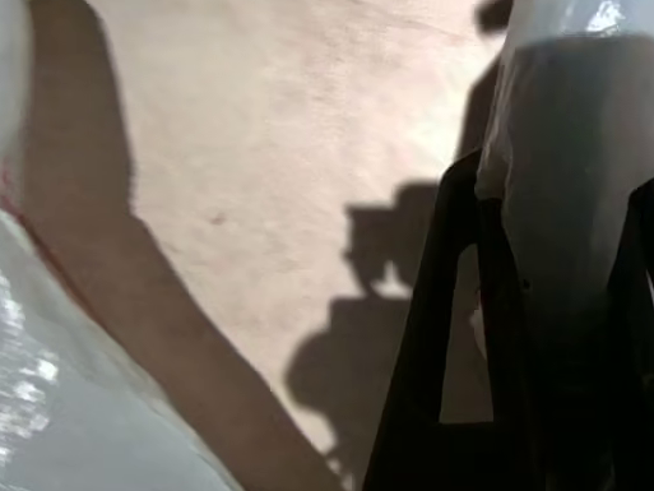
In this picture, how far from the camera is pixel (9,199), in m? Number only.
0.301
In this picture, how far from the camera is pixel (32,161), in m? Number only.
0.434
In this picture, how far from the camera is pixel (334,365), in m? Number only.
0.398
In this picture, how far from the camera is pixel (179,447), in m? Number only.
0.280
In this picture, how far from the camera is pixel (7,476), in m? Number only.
0.285
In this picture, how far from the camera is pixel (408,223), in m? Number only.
0.387
